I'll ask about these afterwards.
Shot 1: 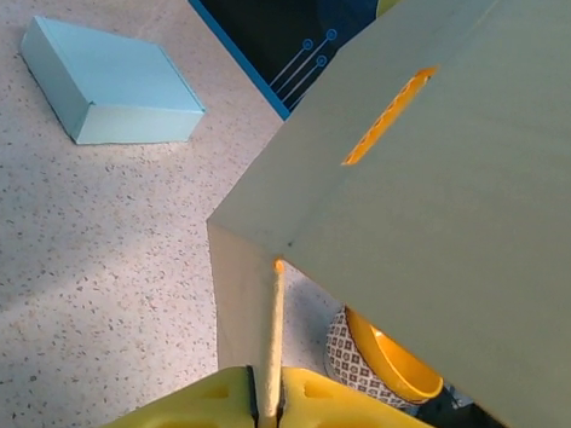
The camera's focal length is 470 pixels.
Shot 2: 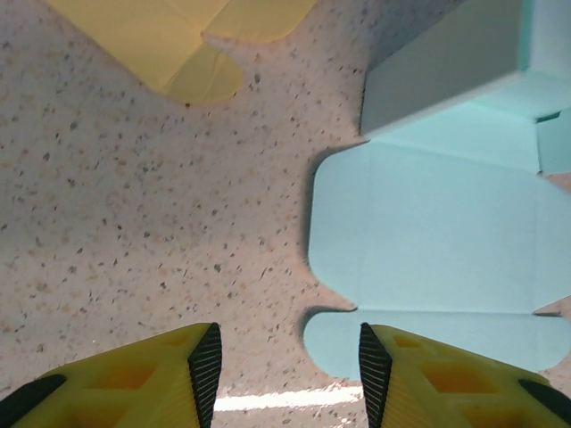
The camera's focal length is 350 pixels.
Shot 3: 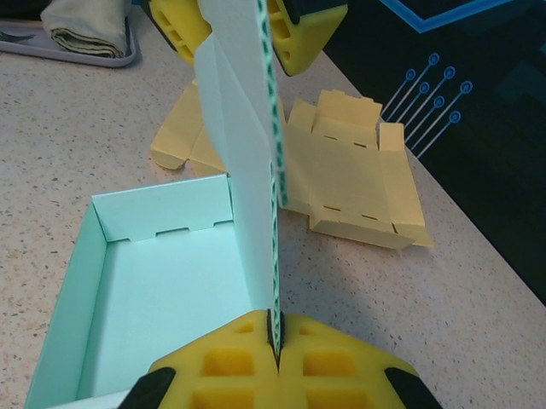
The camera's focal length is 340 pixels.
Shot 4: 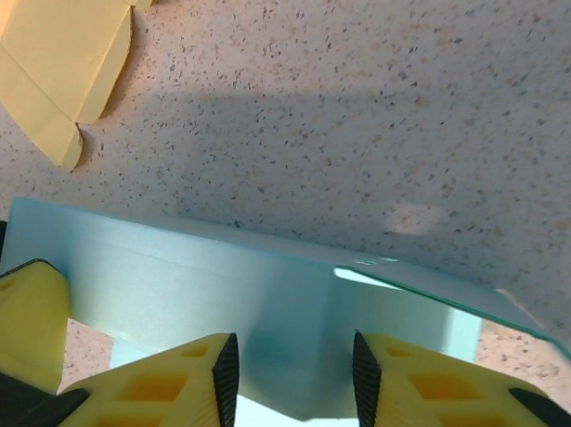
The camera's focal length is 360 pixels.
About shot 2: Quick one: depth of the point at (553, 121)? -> ~0.248 meters
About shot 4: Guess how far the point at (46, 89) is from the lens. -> ~0.308 meters
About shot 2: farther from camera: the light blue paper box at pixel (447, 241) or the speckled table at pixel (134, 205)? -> The light blue paper box
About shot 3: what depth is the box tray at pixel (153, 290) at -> ~0.233 meters
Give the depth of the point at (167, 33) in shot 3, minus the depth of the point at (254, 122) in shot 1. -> -0.456 meters
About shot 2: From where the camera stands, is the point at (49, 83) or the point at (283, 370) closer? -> The point at (49, 83)
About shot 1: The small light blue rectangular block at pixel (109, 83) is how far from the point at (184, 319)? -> ~0.218 meters
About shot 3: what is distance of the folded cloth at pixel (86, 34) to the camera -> ~0.376 meters
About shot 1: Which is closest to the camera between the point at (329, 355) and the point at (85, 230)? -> The point at (85, 230)
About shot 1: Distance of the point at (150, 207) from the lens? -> ~0.416 meters
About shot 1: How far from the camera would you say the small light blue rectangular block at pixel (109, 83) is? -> ~0.412 meters
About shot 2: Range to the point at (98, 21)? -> ~0.166 meters
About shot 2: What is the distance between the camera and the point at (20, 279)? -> ~0.154 meters
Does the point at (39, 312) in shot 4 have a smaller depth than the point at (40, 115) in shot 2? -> Yes
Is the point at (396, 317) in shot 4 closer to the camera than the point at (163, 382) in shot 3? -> No
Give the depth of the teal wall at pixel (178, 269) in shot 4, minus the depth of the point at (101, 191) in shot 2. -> -0.053 meters
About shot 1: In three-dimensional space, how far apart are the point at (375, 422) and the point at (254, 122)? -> ~0.630 meters
